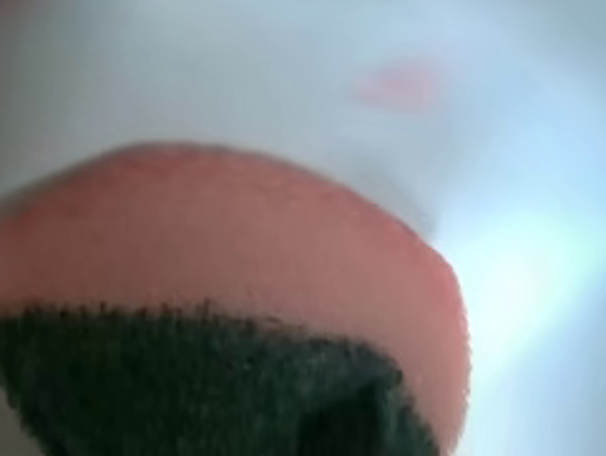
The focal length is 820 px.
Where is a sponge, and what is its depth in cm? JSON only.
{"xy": [134, 290], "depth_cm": 8.1}
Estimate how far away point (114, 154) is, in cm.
8.6
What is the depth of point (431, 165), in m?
0.09
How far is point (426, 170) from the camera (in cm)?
9.3
